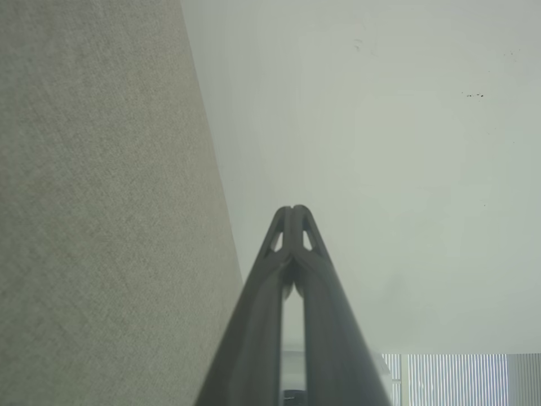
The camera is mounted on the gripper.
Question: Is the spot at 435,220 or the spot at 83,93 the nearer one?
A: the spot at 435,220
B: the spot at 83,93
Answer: B

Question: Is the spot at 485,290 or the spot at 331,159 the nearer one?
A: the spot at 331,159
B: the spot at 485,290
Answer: A

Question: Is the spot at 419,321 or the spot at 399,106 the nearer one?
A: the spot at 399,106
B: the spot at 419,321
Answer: A

